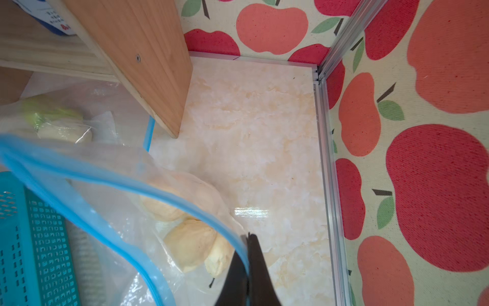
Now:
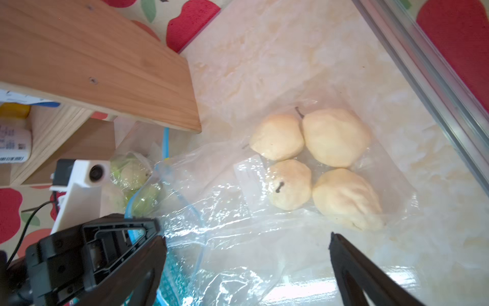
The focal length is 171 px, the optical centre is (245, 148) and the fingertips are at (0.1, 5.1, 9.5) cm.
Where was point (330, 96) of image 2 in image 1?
[286, 177]
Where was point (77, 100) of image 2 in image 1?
[121, 71]
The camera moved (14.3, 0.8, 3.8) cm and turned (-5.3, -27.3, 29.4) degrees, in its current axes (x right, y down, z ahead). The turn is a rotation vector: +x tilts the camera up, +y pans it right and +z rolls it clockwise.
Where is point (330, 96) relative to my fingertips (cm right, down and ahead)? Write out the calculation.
Match in image 1: (286, 177)
Lens distortion: small
Corrected for the turn = (286, 177) rotated by (5.3, 27.3, -29.4) degrees = (396, 112)
Parallax in x = 396 - 330 = 66 px
Pixels from centre = 396 - 245 = 151 px
Depth = (focal length · move right - pixels from centre · move ahead) / parallax = (171 · 14.3 - 151 · 3.8) / 66 = (2445.3 - 573.8) / 66 = 1871.5 / 66 = 28.4 cm
Right of the camera ≈ 14.1 cm
Down from the camera ≈ -7.9 cm
Offset = (right, down, depth) - fingertips = (14.1, -7.9, 28.4) - (0.1, 5.1, 9.5) = (14.0, -13.0, 18.9) cm
Between the fingers? no
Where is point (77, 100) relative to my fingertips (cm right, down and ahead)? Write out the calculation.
Match in image 1: (121, 71)
Lens distortion: small
Corrected for the turn = (121, 71) rotated by (5.3, 27.3, -29.4) degrees = (195, 111)
Parallax in x = 195 - 77 = 118 px
Pixels from centre = 195 - 245 = -50 px
Depth = (focal length · move right - pixels from centre · move ahead) / parallax = (171 · 14.3 - (-50) · 3.8) / 118 = (2445.3 - (-190)) / 118 = 2635.3 / 118 = 22.3 cm
Right of the camera ≈ -21.9 cm
Down from the camera ≈ -5.8 cm
Offset = (right, down, depth) - fingertips = (-21.9, -5.8, 22.3) - (0.1, 5.1, 9.5) = (-22.0, -10.9, 12.8) cm
Between the fingers? no
